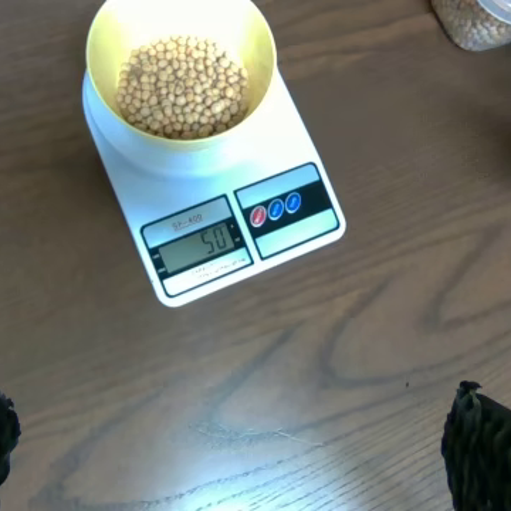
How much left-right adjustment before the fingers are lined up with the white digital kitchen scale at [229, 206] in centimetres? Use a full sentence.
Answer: I need to move sideways to line up with the white digital kitchen scale at [229, 206], and the move is 0.4 centimeters to the left.
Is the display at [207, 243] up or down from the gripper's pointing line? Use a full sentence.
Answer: To aim directly at the display at [207, 243], the end effector must shift, in its own frame, down.
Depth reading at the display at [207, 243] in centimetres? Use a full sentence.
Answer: Seen from the camera, the display at [207, 243] lies at a depth of 33.1 centimeters.
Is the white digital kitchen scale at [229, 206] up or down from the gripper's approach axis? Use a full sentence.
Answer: In the gripper frame, the vertical direction toward the white digital kitchen scale at [229, 206] is down.
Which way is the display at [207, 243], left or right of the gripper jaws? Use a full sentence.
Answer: Relative to the end effector, the display at [207, 243] falls on the left.
